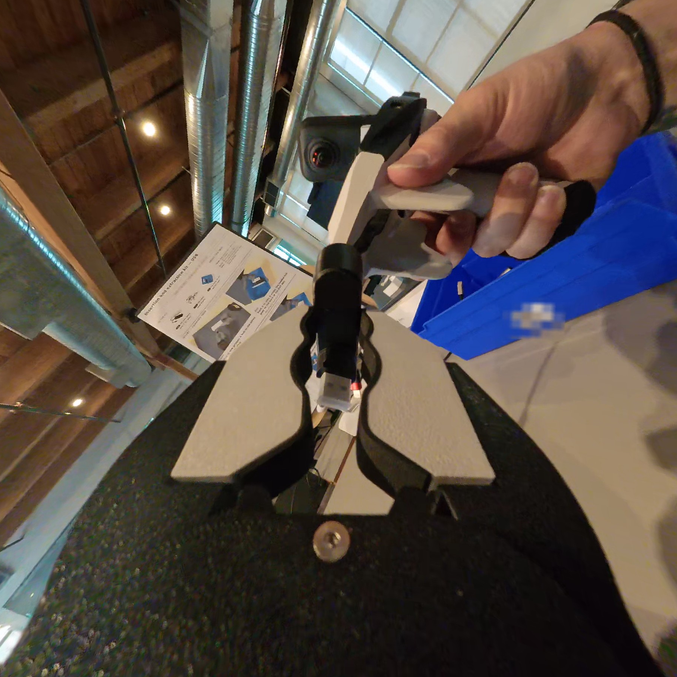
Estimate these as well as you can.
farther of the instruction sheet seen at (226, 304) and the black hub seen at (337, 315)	The instruction sheet.
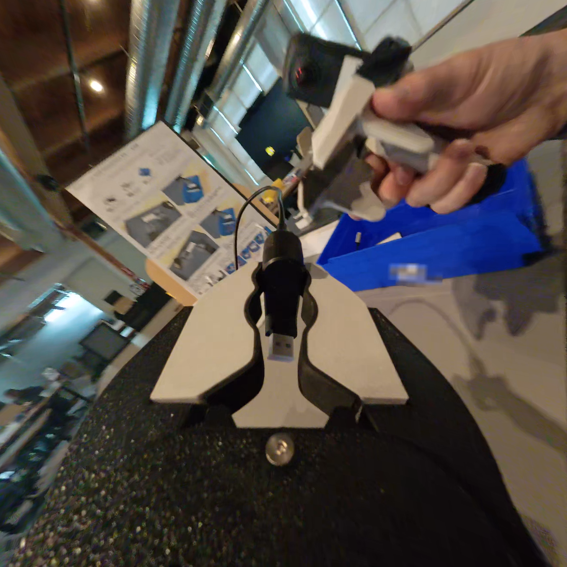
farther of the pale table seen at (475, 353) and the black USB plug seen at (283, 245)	The pale table.
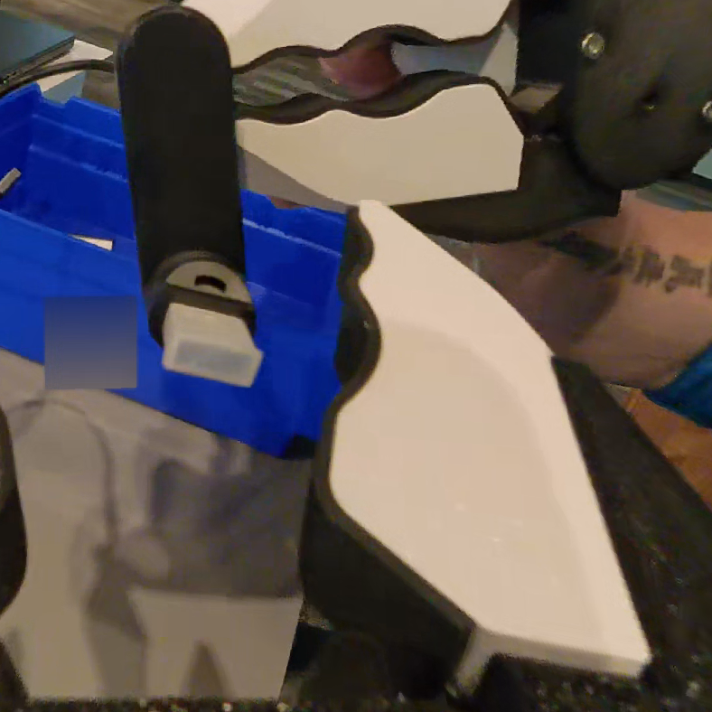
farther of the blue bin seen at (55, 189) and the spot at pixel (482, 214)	The blue bin seen at (55, 189).
